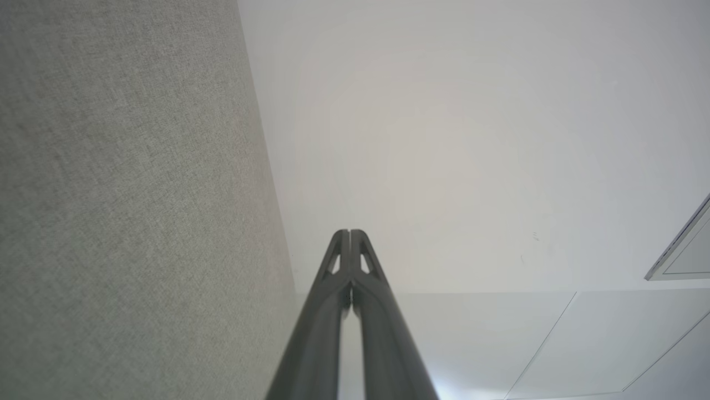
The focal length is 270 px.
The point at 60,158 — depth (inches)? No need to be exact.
5 in.
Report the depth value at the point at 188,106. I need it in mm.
209 mm.
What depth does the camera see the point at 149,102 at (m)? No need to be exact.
0.17 m.
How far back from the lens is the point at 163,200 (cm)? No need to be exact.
18 cm.
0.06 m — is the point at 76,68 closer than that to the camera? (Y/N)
N.
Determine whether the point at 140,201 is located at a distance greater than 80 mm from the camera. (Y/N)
Y.
